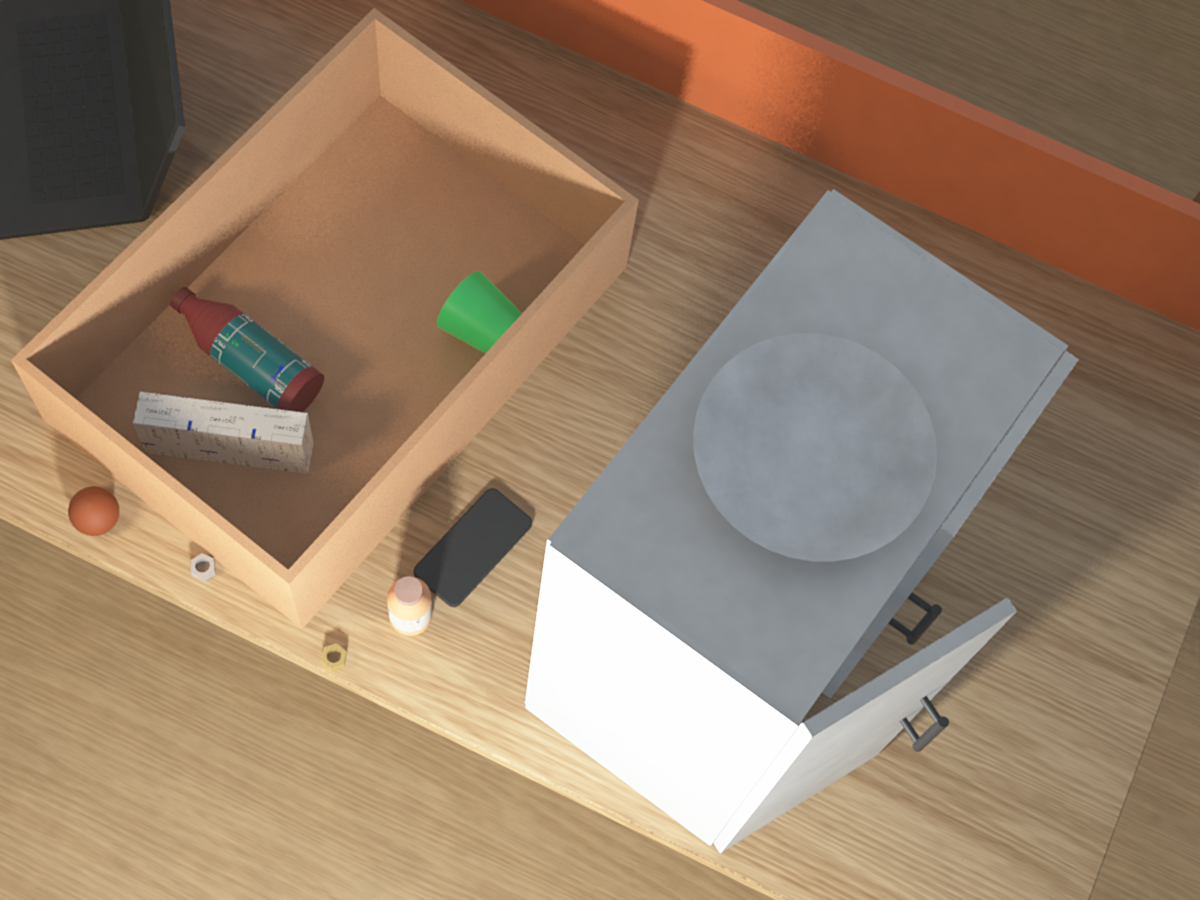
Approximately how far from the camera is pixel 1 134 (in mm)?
2294

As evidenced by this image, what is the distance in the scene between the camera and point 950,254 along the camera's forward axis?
233.9cm

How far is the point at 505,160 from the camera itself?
226.9 centimetres

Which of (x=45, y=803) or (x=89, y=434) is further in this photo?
(x=45, y=803)

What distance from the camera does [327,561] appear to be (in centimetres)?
201.3

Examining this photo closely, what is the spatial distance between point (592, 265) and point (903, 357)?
598 mm

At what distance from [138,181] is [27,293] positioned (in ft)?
0.634

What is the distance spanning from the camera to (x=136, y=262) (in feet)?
6.864

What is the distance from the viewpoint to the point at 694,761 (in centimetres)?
180.7

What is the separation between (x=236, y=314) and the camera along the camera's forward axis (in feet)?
7.129

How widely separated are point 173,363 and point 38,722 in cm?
73.9

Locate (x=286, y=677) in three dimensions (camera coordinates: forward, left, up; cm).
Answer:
(271.8, 45.9, -33.3)

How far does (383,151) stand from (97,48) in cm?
38.7

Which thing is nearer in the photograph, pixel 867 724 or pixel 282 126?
pixel 867 724

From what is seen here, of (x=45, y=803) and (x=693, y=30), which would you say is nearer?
(x=693, y=30)

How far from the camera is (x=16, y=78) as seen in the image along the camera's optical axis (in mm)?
2325

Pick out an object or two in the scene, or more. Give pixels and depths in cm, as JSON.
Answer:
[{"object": "bottle", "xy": [250, 352], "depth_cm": 215.1}, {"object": "nut", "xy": [330, 650], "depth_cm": 208.7}]

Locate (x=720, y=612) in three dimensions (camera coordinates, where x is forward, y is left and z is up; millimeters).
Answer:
(1546, -100, -135)
